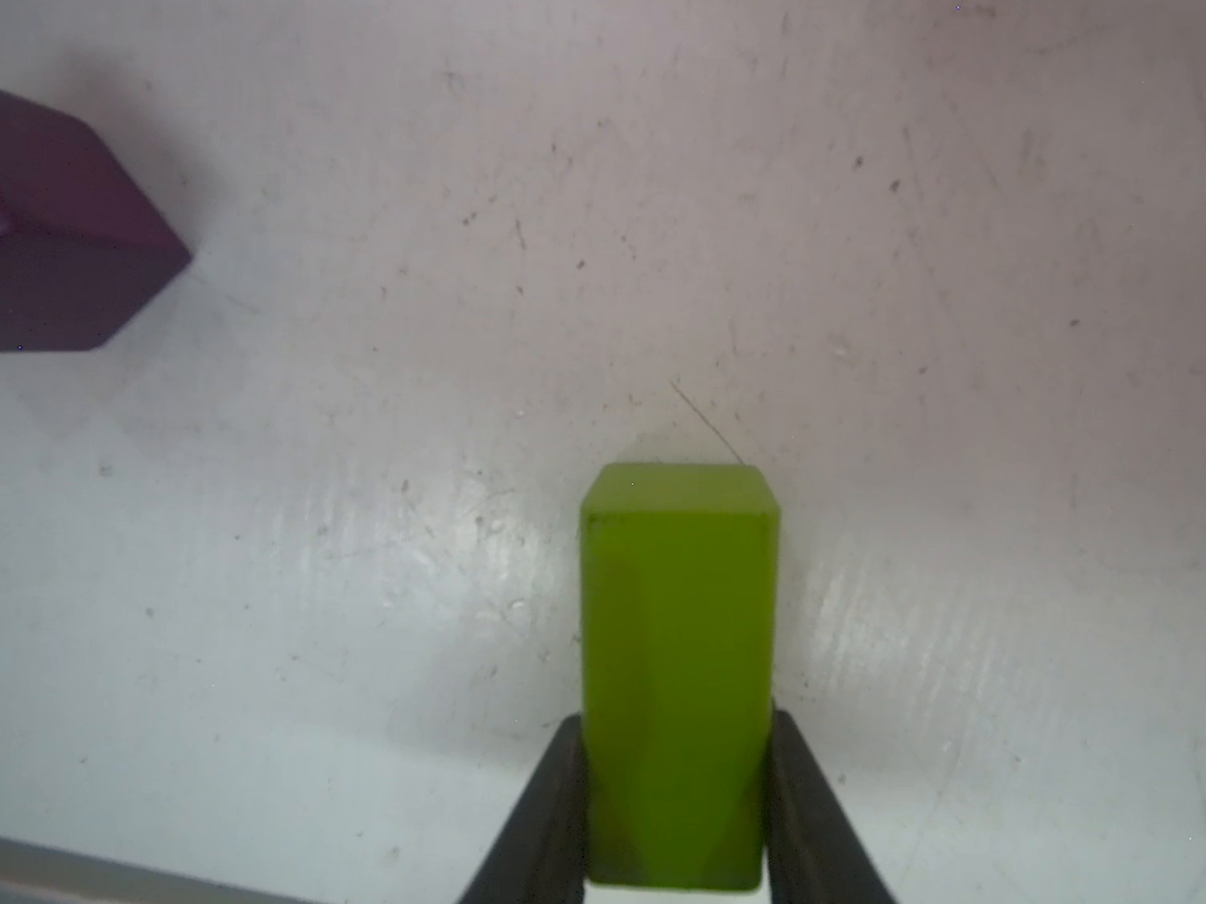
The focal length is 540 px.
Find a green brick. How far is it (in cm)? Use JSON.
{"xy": [678, 527], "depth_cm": 7.9}
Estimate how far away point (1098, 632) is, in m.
0.114
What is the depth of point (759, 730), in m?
0.083
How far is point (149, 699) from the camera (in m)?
0.118
